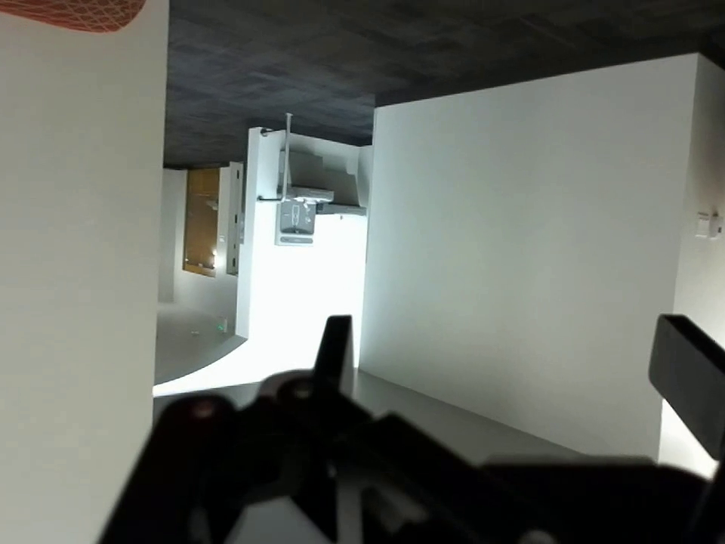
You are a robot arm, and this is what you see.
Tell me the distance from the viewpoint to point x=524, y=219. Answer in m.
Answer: 3.456 m
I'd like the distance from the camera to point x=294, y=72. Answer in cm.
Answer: 368.5 cm
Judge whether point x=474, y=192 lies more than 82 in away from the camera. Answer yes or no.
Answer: yes
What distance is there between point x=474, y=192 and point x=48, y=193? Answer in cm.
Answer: 318.1 cm
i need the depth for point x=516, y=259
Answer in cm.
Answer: 350.1 cm
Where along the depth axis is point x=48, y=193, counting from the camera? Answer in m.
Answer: 0.859 m
